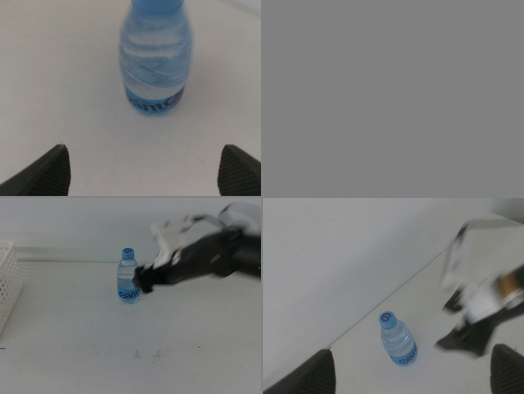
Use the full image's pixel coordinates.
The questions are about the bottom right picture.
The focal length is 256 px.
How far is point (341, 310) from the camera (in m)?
0.65
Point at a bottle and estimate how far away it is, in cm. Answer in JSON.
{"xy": [399, 339], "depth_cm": 51.6}
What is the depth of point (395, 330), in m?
0.50
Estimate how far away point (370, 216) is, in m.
0.56
